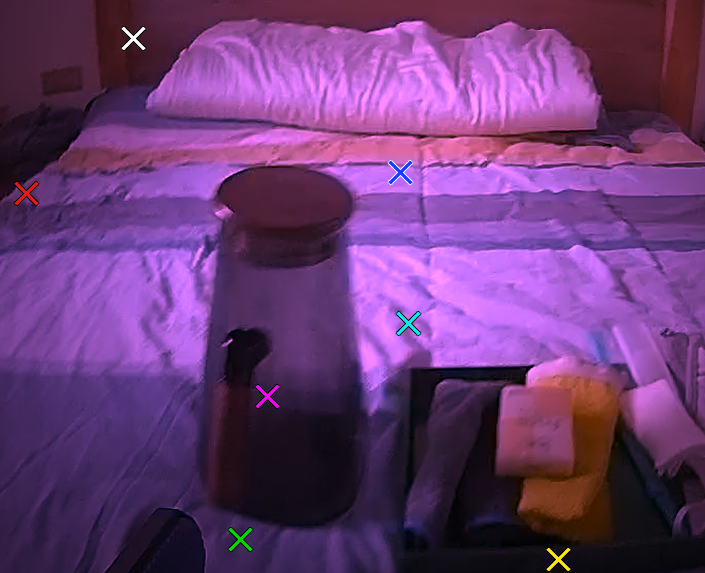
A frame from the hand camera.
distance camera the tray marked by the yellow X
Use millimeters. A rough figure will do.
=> 384
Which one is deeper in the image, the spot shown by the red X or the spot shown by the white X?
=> spot shown by the white X
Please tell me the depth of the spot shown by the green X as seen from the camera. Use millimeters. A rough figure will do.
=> 457
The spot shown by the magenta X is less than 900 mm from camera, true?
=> Yep
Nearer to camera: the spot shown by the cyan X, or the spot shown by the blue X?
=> spot shown by the cyan X
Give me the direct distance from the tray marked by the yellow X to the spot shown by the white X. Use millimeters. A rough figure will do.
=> 1978
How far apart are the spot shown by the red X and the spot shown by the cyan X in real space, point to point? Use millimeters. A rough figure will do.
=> 1050
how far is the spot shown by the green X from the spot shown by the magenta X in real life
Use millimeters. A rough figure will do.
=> 117
